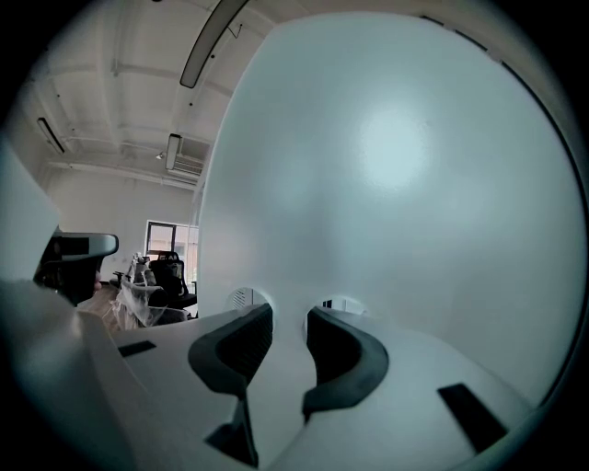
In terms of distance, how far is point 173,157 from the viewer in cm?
202.6

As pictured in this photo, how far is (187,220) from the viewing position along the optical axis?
3.586 metres

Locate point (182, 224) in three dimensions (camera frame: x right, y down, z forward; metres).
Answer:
(-3.290, -0.289, 3.499)

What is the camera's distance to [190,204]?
3.590 m

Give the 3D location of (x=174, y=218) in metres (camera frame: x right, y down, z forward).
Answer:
(-3.472, -0.472, 3.325)

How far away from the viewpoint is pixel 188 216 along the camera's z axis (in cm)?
359.4

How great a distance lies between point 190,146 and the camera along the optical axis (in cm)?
268.3

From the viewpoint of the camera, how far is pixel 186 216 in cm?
355.8

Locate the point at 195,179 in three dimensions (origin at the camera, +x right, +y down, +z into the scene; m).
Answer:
(-2.738, -1.536, 3.283)

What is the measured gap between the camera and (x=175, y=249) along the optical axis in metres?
3.440

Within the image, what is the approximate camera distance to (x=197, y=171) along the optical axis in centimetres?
309.1

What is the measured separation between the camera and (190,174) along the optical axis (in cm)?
301.1
